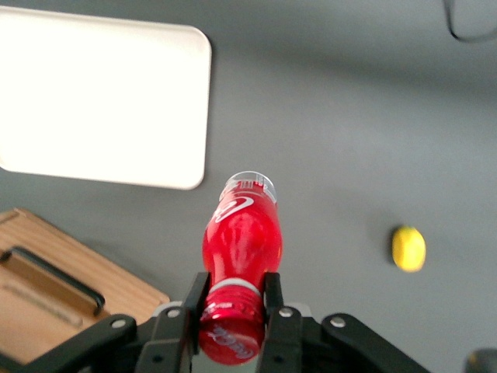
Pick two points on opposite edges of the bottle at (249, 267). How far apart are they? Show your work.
Real size ≈ 3.8 cm
Endpoints: (205, 266), (276, 269)
Size in the image = √((276 − 205)² + (269 − 266)²) = 71 px
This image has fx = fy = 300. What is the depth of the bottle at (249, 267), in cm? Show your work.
Depth = focal length × real size ÷ size in the image = 300 × 3.8 ÷ 71 = 16.1 cm
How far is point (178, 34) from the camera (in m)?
0.482
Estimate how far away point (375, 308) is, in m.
0.617
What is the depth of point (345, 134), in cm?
52.5
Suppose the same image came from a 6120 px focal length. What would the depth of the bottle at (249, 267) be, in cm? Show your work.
Depth = focal length × real size ÷ size in the image = 6120 × 3.8 ÷ 71 = 327.5 cm
